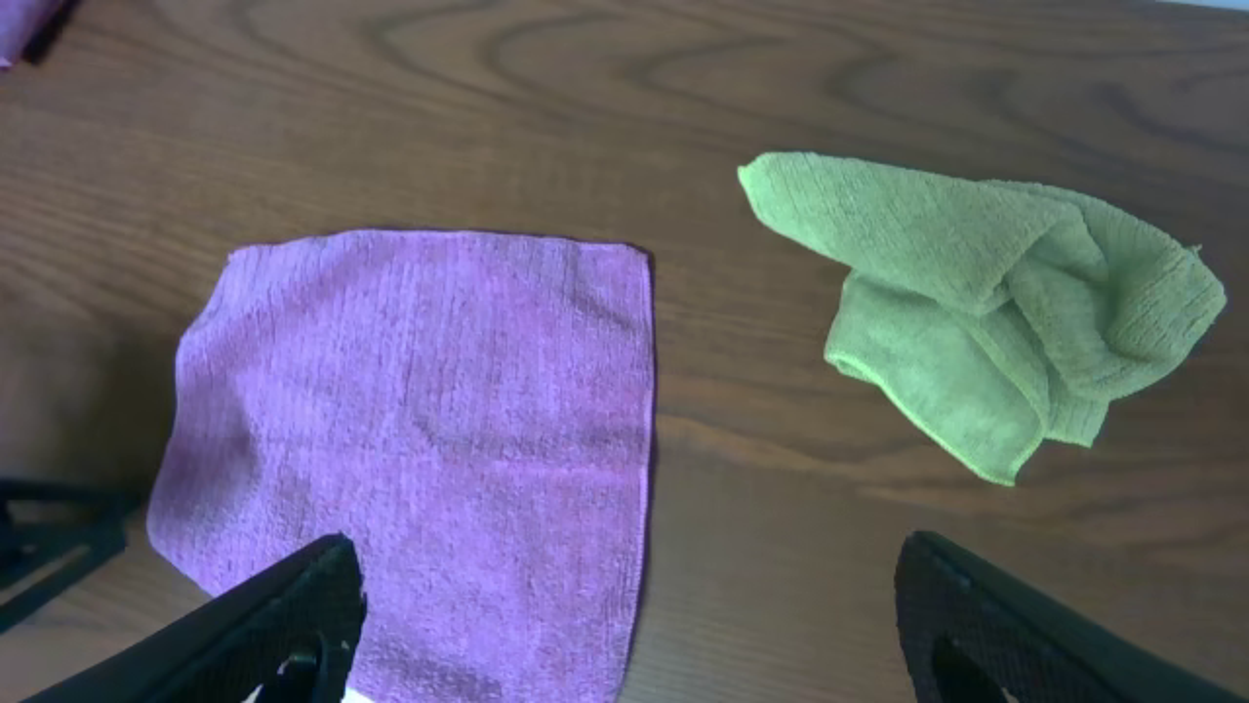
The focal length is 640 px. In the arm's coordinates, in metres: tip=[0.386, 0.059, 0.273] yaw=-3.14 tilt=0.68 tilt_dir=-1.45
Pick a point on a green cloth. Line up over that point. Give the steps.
Green cloth: pixel (1029, 303)
Spot straight below the gripper: (666, 525)
Error right in the picture: about 0.196 m
Error up in the picture: about 0.117 m
Picture right, in the arm's axes = (cos(yaw), sin(yaw)) = (cos(-3.14), sin(-3.14)) = (-1.000, -0.002)
Picture up, in the arm's axes = (-sin(yaw), cos(yaw)) = (0.002, -1.000)
Move = error right * picture right + error up * picture up = 0.196 * (-1.000, -0.002) + 0.117 * (0.002, -1.000) = (-0.196, -0.117) m
Target = tip + move = (0.386, 0.059) + (-0.196, -0.117) = (0.190, -0.058) m
Distance to move = sqrt((-0.196)^2 + (-0.117)^2) = 0.228 m
Lined up already (within 0.02 m)? 0.228 >= 0.02, so no
